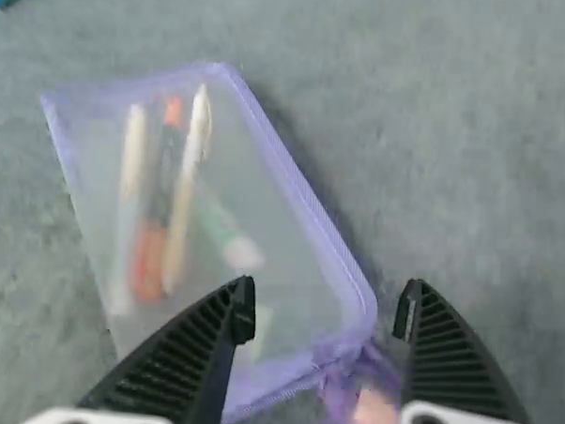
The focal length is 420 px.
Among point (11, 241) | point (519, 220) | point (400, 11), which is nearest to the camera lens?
point (519, 220)

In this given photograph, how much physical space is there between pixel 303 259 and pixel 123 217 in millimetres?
117

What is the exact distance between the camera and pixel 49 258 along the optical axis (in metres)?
0.282

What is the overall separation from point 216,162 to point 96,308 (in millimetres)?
116

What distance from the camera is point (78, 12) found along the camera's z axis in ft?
1.282

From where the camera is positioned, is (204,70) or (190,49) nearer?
(204,70)

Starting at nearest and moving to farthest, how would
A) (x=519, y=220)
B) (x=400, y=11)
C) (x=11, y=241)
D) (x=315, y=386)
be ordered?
1. (x=315, y=386)
2. (x=519, y=220)
3. (x=11, y=241)
4. (x=400, y=11)

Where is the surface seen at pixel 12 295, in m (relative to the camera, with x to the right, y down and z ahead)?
(-0.172, 0.053, 0.274)

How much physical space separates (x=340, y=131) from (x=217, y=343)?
0.221m

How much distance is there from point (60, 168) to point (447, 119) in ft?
0.908

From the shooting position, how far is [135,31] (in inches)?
14.51

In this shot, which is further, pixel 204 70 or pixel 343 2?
pixel 343 2

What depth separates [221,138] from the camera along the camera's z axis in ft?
0.938

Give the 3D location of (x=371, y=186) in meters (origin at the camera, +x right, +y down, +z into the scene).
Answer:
(0.057, -0.017, 0.272)

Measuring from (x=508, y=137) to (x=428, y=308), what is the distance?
21.3cm

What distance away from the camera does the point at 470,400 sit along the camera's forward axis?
0.079 metres

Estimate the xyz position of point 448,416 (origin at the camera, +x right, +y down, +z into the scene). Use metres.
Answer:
(0.029, 0.035, 0.073)

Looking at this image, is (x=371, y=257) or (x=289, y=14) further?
(x=289, y=14)

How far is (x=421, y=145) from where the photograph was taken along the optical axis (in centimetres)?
28.0

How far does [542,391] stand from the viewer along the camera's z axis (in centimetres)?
20.9

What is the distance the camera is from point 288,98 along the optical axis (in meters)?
0.313

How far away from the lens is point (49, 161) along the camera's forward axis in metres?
0.317

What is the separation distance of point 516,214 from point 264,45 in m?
0.224
